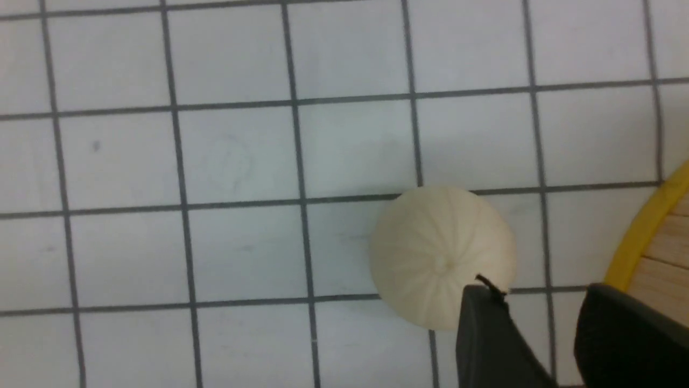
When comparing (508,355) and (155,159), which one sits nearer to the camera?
(508,355)

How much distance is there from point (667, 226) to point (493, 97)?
78mm

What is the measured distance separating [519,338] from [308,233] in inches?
4.46

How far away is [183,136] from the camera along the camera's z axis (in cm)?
19.4

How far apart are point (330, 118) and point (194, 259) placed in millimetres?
78

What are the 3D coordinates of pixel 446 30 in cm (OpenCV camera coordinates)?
(3.9, -6.7, 19.4)

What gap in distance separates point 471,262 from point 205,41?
0.134 meters

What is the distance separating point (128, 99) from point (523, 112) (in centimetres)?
15.7

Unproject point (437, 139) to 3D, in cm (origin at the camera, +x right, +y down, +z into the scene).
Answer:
(3.6, -2.4, 19.4)

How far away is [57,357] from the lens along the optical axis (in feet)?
0.640

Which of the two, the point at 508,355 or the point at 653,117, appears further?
the point at 653,117

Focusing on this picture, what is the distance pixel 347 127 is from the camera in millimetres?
194

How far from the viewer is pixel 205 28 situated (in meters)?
0.193

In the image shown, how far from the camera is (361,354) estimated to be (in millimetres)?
194

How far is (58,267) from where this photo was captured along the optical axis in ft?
0.638

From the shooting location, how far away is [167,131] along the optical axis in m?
0.194

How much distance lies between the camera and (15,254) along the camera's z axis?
7.66 inches

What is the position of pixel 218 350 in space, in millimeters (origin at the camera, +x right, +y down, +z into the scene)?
(-51, 60, 195)

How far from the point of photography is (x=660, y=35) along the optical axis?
19.4 centimetres

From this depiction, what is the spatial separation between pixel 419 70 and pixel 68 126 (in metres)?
0.141

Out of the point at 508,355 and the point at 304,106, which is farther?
the point at 304,106
